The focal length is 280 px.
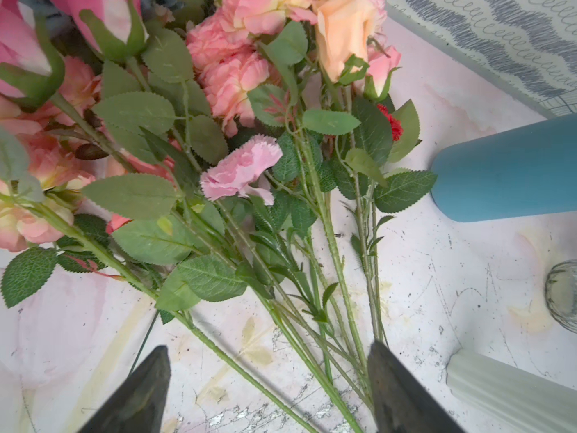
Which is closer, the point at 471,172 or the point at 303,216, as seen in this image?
the point at 303,216

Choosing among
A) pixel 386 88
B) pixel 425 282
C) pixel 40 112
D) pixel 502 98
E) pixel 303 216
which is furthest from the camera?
pixel 502 98

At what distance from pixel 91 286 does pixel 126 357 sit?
67 millimetres

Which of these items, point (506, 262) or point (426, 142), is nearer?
point (426, 142)

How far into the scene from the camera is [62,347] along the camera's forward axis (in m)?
0.222

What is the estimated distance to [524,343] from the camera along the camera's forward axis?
0.440 meters

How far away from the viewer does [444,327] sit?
1.260ft

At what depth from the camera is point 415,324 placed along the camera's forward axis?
1.202 ft

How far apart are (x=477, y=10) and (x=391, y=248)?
0.331 m

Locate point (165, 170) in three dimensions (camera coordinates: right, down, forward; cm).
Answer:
(-8.8, -3.1, 19.0)

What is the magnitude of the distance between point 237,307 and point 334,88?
212 millimetres

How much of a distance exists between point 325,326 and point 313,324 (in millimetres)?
15

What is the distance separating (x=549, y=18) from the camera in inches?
14.88

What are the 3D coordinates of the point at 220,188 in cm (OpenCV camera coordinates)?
(-5.1, -2.0, 19.9)

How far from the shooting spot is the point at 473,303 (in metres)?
0.407

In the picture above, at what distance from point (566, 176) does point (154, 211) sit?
350 millimetres

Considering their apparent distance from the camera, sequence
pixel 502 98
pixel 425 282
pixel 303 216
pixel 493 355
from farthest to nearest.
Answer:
pixel 502 98 > pixel 493 355 > pixel 425 282 > pixel 303 216

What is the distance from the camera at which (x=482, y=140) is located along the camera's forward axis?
33.8 centimetres

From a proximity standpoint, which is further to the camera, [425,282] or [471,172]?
[425,282]

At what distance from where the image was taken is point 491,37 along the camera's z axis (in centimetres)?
42.0

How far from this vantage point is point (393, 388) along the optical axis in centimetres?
8.1

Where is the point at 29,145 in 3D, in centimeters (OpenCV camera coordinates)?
(-17.8, -4.6, 17.5)

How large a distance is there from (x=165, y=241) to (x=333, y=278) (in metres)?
0.191
